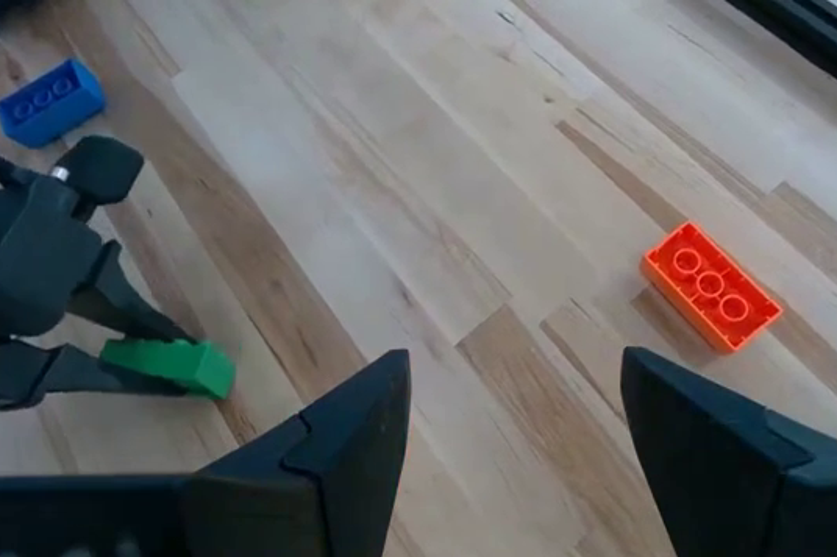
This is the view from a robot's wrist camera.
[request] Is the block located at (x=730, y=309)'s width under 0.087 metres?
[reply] Yes.
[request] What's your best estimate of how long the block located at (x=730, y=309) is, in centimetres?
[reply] 6.5 centimetres.
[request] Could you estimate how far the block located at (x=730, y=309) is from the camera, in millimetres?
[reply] Approximately 259 millimetres.
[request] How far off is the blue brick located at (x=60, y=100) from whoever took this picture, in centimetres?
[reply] The depth is 35.7 centimetres.
